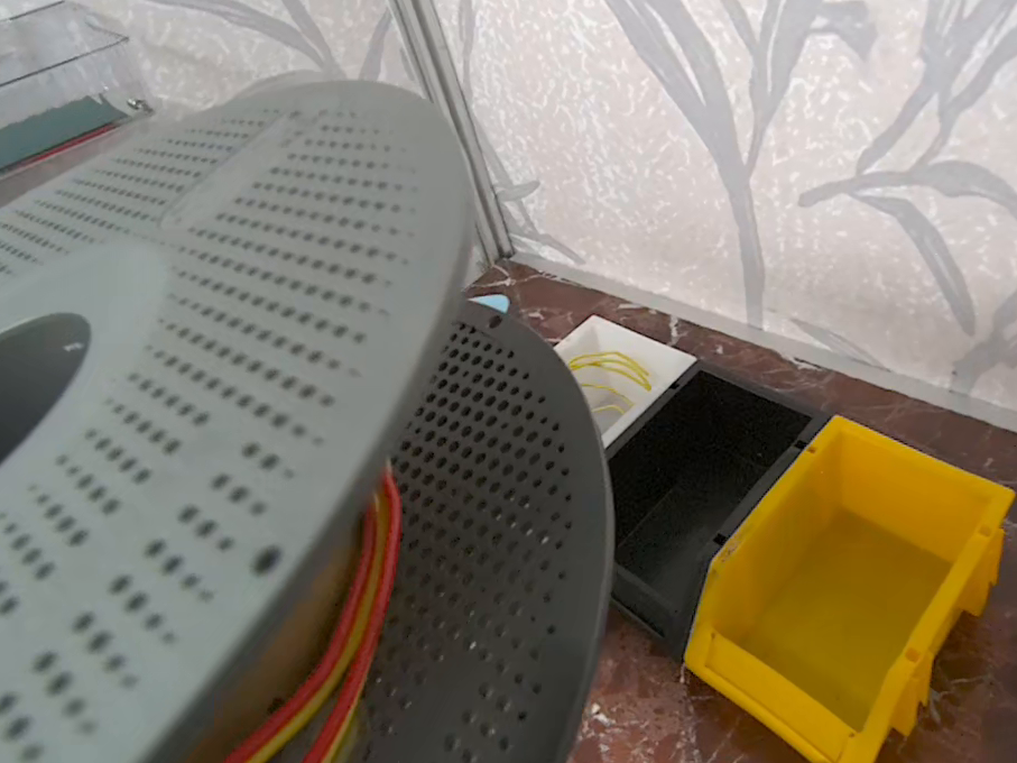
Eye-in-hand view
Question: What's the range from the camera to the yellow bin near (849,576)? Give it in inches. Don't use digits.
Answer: twenty inches

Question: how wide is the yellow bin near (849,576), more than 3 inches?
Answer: yep

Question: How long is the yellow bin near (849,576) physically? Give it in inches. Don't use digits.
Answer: seven inches

